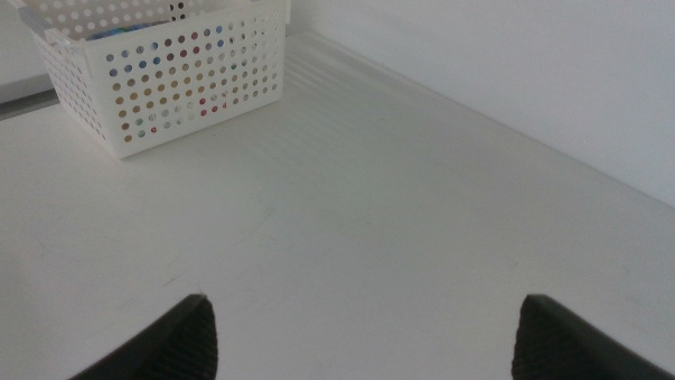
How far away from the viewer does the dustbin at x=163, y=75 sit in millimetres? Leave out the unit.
553
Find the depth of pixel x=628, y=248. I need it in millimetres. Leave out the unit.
509
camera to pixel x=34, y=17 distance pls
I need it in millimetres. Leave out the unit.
522
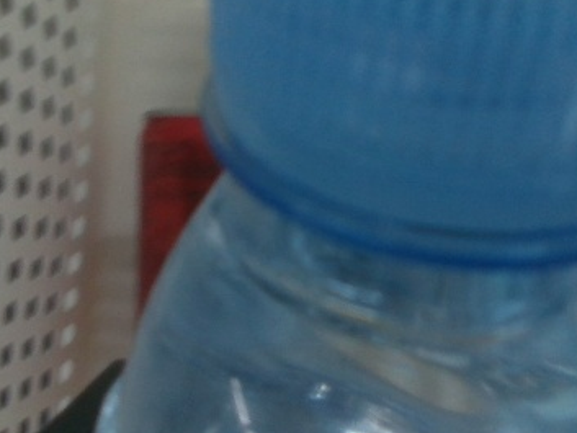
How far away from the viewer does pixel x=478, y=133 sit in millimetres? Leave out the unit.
337
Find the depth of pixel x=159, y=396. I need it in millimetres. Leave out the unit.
201
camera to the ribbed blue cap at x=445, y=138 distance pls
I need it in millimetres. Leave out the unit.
336
